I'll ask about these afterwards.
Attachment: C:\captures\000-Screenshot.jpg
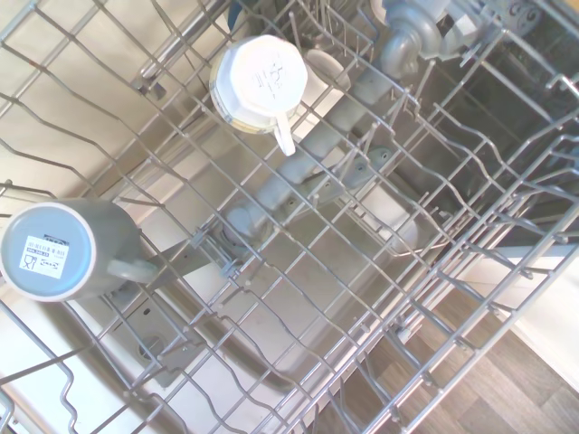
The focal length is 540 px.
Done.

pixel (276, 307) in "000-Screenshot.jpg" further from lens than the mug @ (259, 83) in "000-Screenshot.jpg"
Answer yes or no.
Yes
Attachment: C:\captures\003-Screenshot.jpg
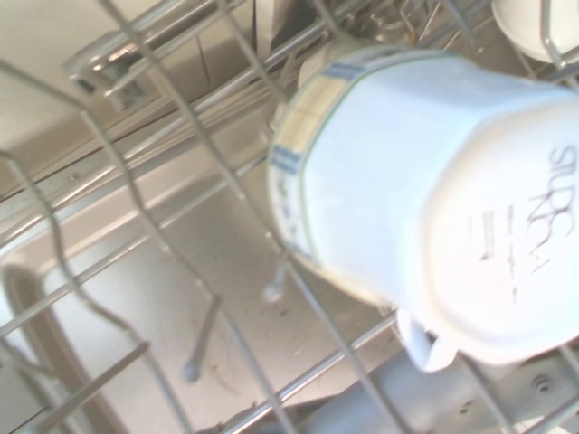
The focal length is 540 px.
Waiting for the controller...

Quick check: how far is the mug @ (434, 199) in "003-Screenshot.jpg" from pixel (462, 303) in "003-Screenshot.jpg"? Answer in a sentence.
As the crow flies, the mug @ (434, 199) in "003-Screenshot.jpg" to pixel (462, 303) in "003-Screenshot.jpg" is 27 mm.
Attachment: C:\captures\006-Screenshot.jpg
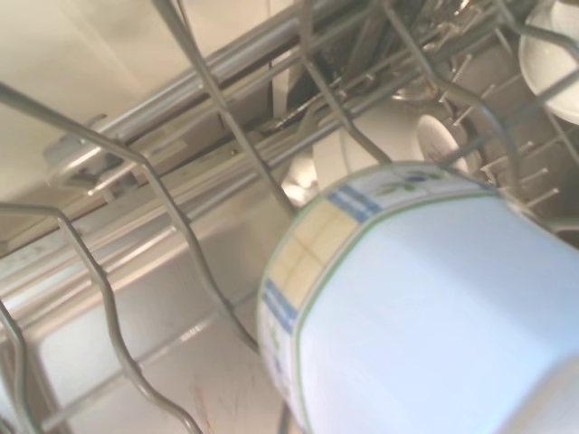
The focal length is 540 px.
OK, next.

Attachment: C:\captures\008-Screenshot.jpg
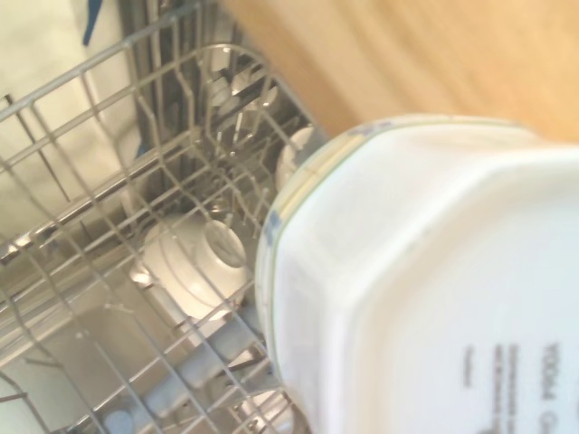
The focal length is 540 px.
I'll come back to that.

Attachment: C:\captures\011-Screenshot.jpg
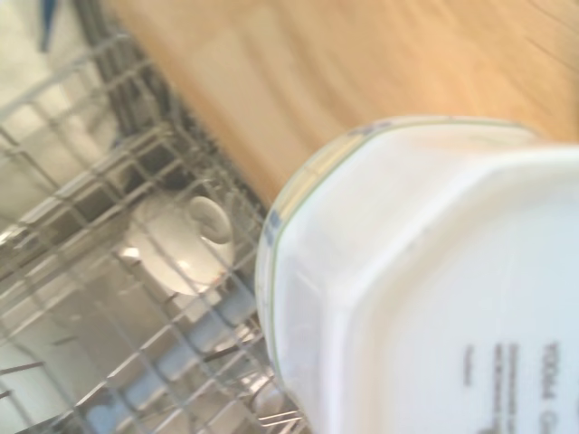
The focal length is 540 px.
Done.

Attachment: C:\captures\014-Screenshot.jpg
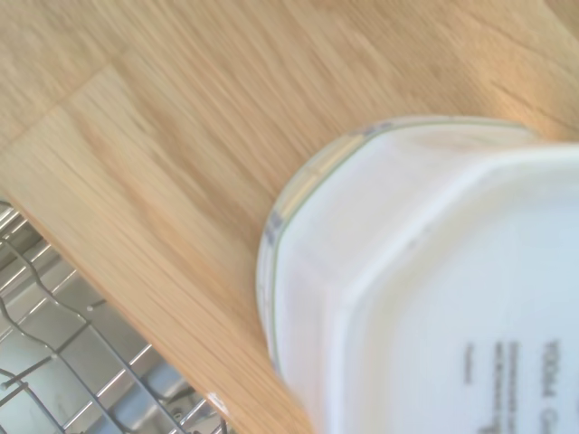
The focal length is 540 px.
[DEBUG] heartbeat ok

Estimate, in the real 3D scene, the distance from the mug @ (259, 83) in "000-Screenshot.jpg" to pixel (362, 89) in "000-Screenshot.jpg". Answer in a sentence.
Measured point to point, the mug @ (259, 83) in "000-Screenshot.jpg" and pixel (362, 89) in "000-Screenshot.jpg" are 112 mm apart.
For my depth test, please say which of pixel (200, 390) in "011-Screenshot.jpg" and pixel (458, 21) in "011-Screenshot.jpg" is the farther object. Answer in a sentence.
Depth comparison of pixel (200, 390) in "011-Screenshot.jpg" and pixel (458, 21) in "011-Screenshot.jpg": the farther is pixel (200, 390) in "011-Screenshot.jpg".
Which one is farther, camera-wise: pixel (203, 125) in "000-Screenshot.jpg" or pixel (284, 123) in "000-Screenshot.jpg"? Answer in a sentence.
Of the pair pixel (203, 125) in "000-Screenshot.jpg" and pixel (284, 123) in "000-Screenshot.jpg", the one farther out is pixel (203, 125) in "000-Screenshot.jpg".
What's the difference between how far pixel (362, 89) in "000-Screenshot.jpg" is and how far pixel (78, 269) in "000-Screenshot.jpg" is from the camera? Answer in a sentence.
Pixel (362, 89) in "000-Screenshot.jpg" sits deeper in the scene than pixel (78, 269) in "000-Screenshot.jpg", by 83 mm.
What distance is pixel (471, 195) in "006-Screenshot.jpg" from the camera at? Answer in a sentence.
The distance between the lens and pixel (471, 195) in "006-Screenshot.jpg" is 122 mm.
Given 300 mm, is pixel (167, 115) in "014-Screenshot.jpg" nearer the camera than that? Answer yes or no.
Yes
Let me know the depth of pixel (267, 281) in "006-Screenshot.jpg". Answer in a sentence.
Along the camera's viewing axis, pixel (267, 281) in "006-Screenshot.jpg" is 143 mm out.
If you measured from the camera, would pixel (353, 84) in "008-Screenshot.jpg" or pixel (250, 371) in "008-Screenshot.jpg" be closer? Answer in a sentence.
Between pixel (353, 84) in "008-Screenshot.jpg" and pixel (250, 371) in "008-Screenshot.jpg", the one closer to the camera is pixel (353, 84) in "008-Screenshot.jpg".
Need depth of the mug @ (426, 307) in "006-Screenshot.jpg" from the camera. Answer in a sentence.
Looking through the camera, the mug @ (426, 307) in "006-Screenshot.jpg" is about 95 mm away.
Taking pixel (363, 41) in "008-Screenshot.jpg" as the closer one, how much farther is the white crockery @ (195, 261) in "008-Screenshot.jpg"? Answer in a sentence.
The front-to-back separation from pixel (363, 41) in "008-Screenshot.jpg" back to the white crockery @ (195, 261) in "008-Screenshot.jpg" is 492 mm.
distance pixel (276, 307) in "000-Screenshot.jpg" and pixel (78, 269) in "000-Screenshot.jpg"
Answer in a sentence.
Pixel (276, 307) in "000-Screenshot.jpg" and pixel (78, 269) in "000-Screenshot.jpg" sit about 431 mm from each other.
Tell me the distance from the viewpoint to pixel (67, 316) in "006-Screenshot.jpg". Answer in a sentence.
The depth of pixel (67, 316) in "006-Screenshot.jpg" is 458 mm.
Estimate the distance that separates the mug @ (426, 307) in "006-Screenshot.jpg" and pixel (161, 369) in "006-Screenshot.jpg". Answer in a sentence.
The vector from the mug @ (426, 307) in "006-Screenshot.jpg" to pixel (161, 369) in "006-Screenshot.jpg" has a length of 418 mm.
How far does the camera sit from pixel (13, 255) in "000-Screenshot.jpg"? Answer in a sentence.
Pixel (13, 255) in "000-Screenshot.jpg" has a depth from the camera of 402 mm.
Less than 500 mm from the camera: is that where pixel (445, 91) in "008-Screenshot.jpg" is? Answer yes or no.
Yes
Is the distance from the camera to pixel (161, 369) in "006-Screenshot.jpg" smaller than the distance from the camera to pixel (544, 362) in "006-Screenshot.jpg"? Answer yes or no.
No
